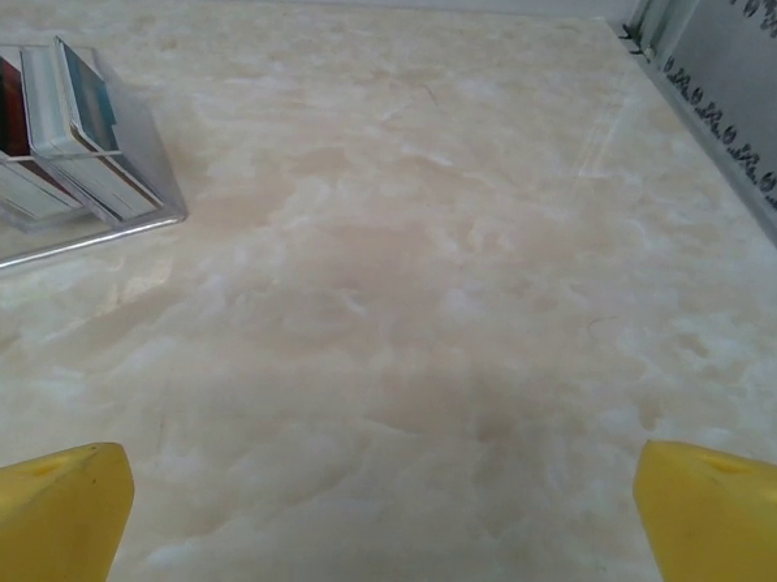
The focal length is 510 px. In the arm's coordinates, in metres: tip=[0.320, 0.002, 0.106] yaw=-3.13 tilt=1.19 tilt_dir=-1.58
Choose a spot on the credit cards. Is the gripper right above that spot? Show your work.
Credit cards: pixel (90, 113)
Where the gripper would land: below the image
Gap right in the image ≈ -0.128 m
Gap up in the image ≈ 0.169 m
Image right, in the arm's axes = (cos(yaw), sin(yaw)) = (cos(-3.13), sin(-3.13)) = (-1.000, -0.012)
Image up, in the arm's axes = (-sin(yaw), cos(yaw)) = (0.012, -1.000)
Move = gap right × image right + gap up × image up = -0.128 × (-1.000, -0.012) + 0.169 × (0.012, -1.000) = (0.130, -0.167) m
New position = tip + move = (0.320, 0.002) + (0.130, -0.167) = (0.450, -0.165) m
Length of the move = √(0.130² + (-0.167)²) = 0.212 m
Lined up (within 0.02 m)? 0.212 ≥ 0.02, so no
